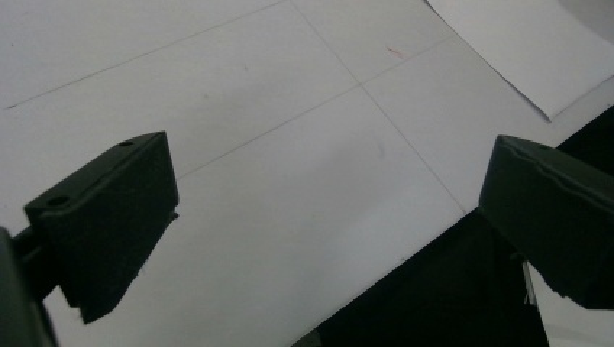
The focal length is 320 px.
Query: Estimate how far from the lens the surface at (129, 18) is.
Result: 21.8 cm.
Query: Which one is more in the foreground, the surface at (495, 46) or the surface at (116, 68)?
Result: The surface at (116, 68).
Query: Depth to the surface at (445, 256), please.
Result: 17.8 cm.
Query: Is the distance from the camera to the surface at (67, 81) smaller than the distance from the camera to the surface at (200, 282)? Return a boolean.
Result: False
Query: How much distance separates the camera from the surface at (481, 168)?
Result: 20.0 cm.
